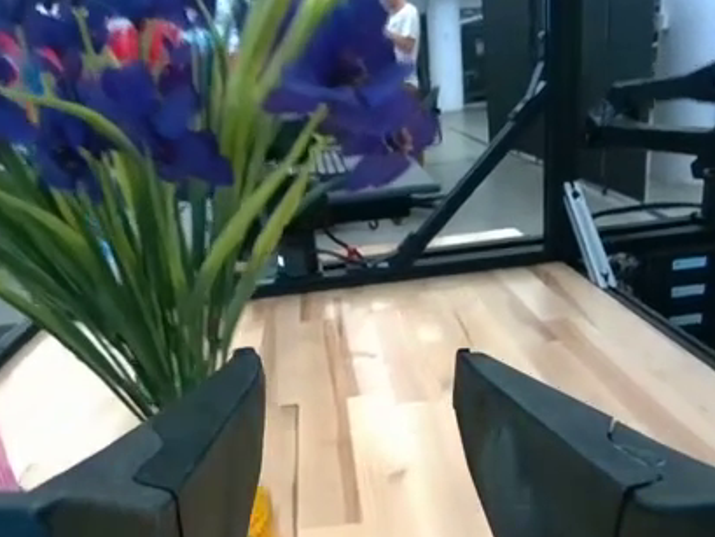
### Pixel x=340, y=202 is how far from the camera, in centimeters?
106.1 centimeters from the camera.

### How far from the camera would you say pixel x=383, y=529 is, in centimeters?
It's 36.8 centimeters away.

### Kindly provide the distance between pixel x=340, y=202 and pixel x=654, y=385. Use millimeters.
I'd say 671 millimeters.

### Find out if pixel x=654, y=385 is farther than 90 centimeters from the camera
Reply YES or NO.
NO

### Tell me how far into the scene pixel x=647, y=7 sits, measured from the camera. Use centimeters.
Approximately 362.9 centimeters.

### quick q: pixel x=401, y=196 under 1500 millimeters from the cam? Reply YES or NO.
YES

